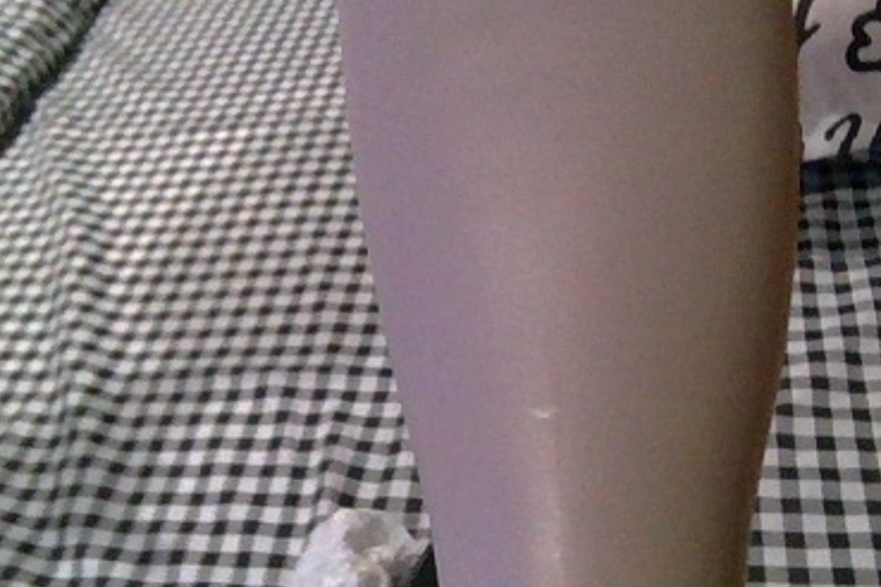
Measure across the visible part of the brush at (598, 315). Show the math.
Physical size ≈ 3.3 cm
Edges: (389, 333), (788, 300)
Size in pixels = √((788 − 389)² + (333 − 300)²) = 400 px
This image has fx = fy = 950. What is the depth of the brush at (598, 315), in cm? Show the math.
Distance from the camera = focal length × physical size / size in pixels = 950 × 3.3 / 400 = 7.8 cm
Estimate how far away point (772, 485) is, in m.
0.511
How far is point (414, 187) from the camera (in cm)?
7.8
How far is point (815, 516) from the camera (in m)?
0.494
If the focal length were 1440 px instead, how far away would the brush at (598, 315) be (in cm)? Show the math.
Distance from the camera = focal length × physical size / size in pixels = 1440 × 3.3 / 400 = 11.9 cm
